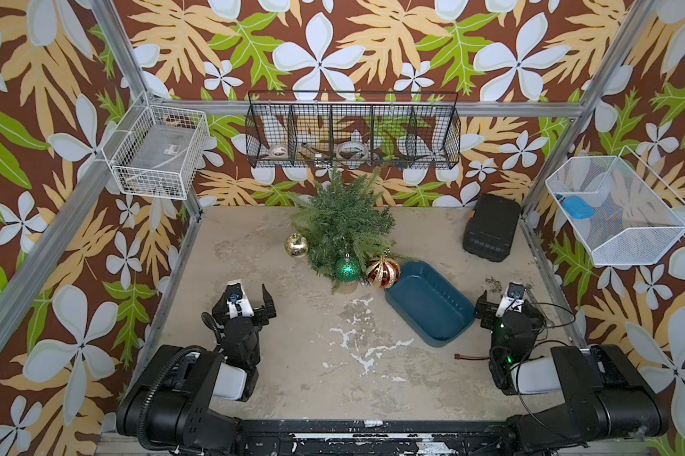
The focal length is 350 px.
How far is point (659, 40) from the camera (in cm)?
74.9
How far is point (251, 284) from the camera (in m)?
1.040
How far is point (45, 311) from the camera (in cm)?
62.9
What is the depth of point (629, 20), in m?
0.792
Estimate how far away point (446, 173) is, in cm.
115.7
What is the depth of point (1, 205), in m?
0.547
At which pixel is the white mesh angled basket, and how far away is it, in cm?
(636, 217), 79.5 cm
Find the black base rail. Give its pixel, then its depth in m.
(268, 447), 0.763 m
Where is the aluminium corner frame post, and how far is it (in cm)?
(85, 186), 70.7 cm
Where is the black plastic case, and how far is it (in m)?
(491, 224), 1.150 m
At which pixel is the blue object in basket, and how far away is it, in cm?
(577, 207), 87.7 cm
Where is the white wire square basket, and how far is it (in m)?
(159, 150), 0.875 m
